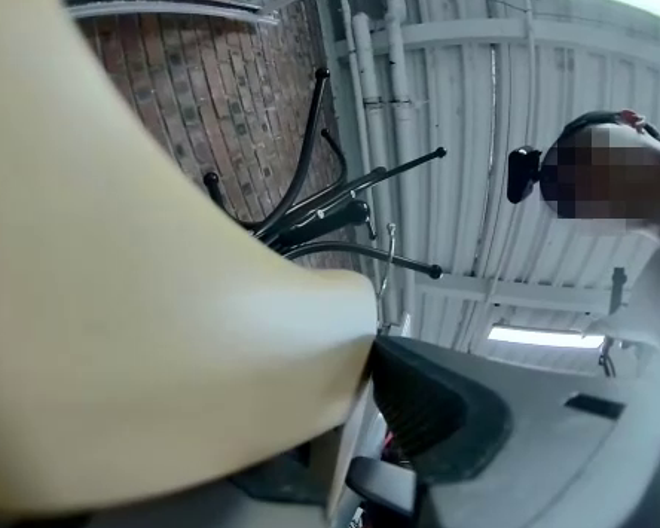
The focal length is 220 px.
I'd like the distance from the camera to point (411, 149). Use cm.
110.8cm
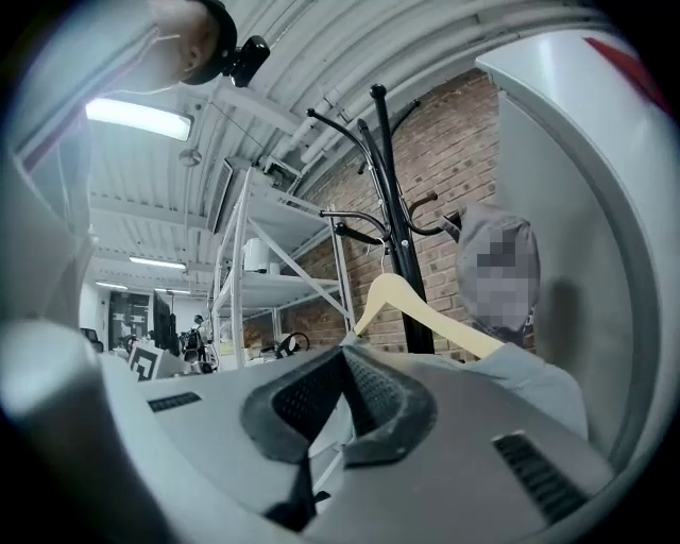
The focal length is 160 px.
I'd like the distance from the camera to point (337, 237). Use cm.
103.1cm
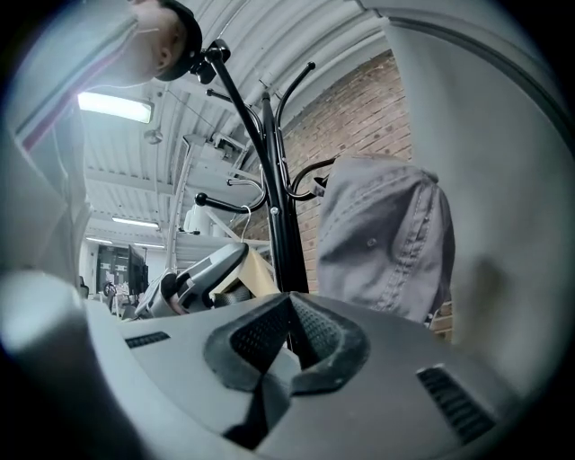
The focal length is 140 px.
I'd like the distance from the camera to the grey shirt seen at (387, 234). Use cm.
7.8cm
